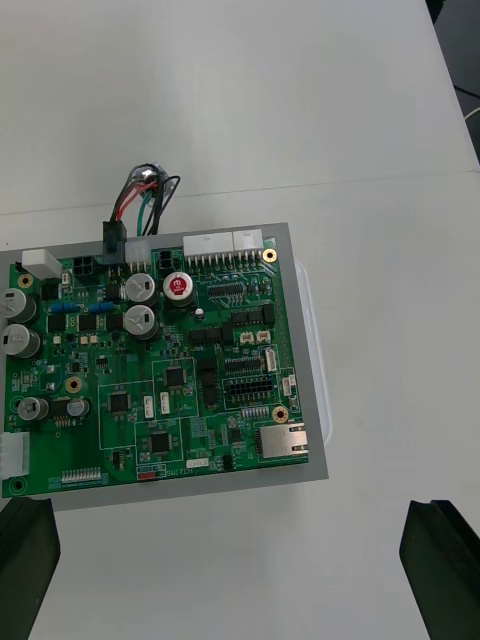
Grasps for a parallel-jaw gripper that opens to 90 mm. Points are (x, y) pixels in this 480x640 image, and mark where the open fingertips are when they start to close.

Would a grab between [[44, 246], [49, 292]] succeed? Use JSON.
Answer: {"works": true}

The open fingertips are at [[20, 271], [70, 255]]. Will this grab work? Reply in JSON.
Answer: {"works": true}

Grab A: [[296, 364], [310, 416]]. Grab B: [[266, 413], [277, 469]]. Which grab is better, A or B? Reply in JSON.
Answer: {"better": "B", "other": "misses"}

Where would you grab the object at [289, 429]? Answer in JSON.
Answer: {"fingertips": [[277, 405], [285, 475]]}

